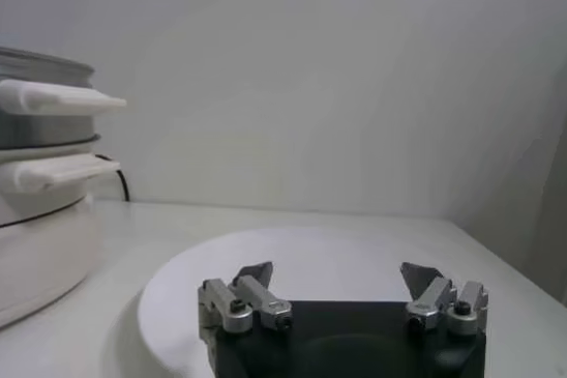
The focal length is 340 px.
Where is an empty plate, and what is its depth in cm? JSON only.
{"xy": [298, 266], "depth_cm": 42.3}
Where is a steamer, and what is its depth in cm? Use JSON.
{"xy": [38, 102], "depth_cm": 24.5}
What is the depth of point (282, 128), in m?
0.62
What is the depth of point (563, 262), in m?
0.72
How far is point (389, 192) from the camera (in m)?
0.66
